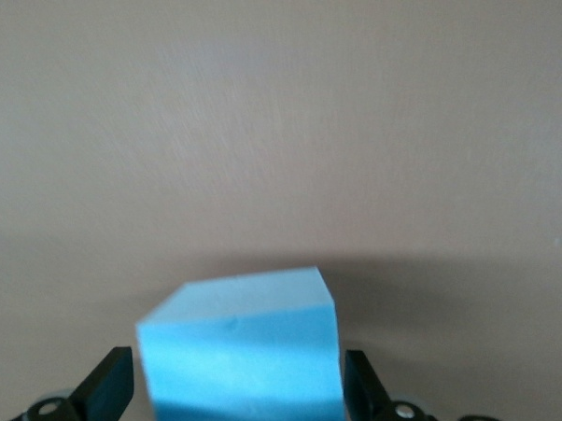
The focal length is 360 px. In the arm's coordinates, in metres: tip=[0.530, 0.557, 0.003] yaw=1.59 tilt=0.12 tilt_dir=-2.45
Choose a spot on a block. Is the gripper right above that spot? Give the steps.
Block: pixel (241, 350)
Where the gripper would land: (241, 356)
Offset right in the picture ≈ 0.007 m
Offset up in the picture ≈ 0.024 m
Picture right, in the arm's axes = (cos(yaw), sin(yaw)) = (cos(1.59), sin(1.59)) = (-0.019, 1.000)
Picture up, in the arm's axes = (-sin(yaw), cos(yaw)) = (-1.000, -0.019)
Move = offset right × picture right + offset up × picture up = 0.007 × (-0.019, 1.000) + 0.024 × (-1.000, -0.019) = (-0.024, 0.007) m
Target = tip + move = (0.530, 0.557) + (-0.024, 0.007) = (0.506, 0.564) m
Distance to move = √((-0.024)² + 0.007²) = 0.025 m
Lined up (within 0.02 m)? 0.025 ≥ 0.02, so no
